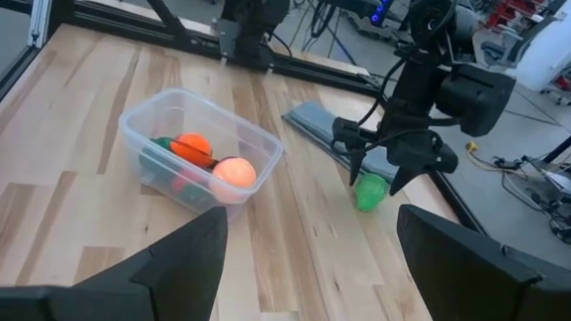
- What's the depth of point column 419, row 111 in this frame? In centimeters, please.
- Depth: 43.4 cm.
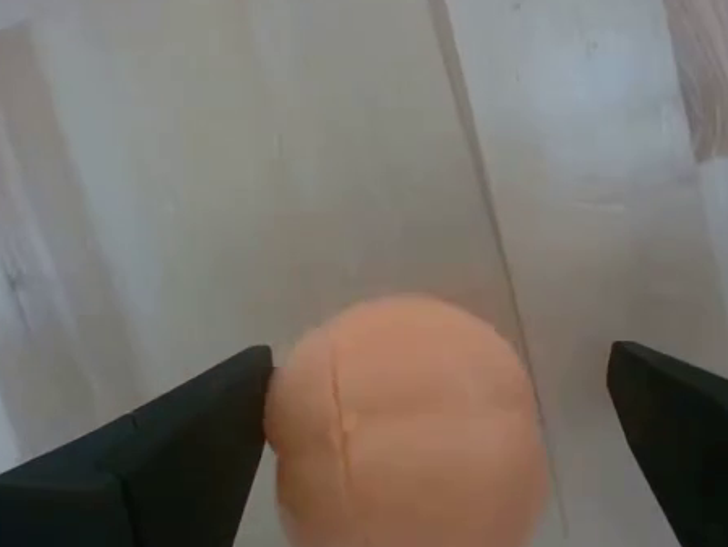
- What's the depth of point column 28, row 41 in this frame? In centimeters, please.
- Depth: 12.9 cm.
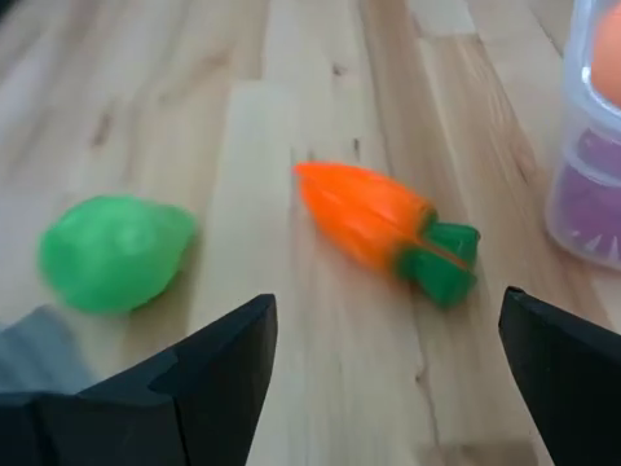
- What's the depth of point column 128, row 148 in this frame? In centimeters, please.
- Depth: 26.8 cm.
